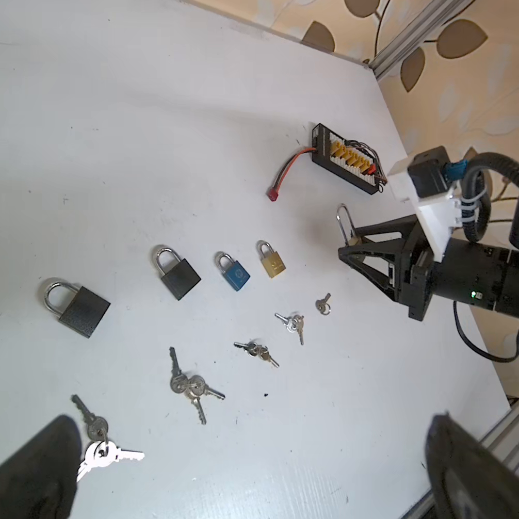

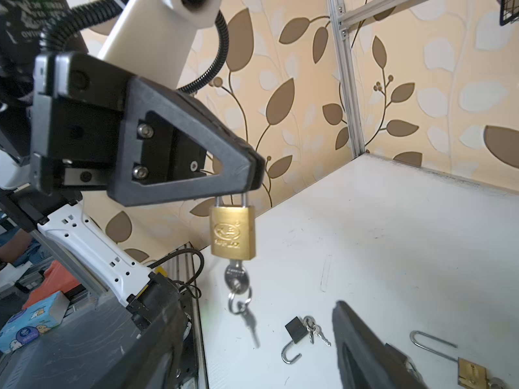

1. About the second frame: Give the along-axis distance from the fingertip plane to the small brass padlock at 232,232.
26 millimeters.
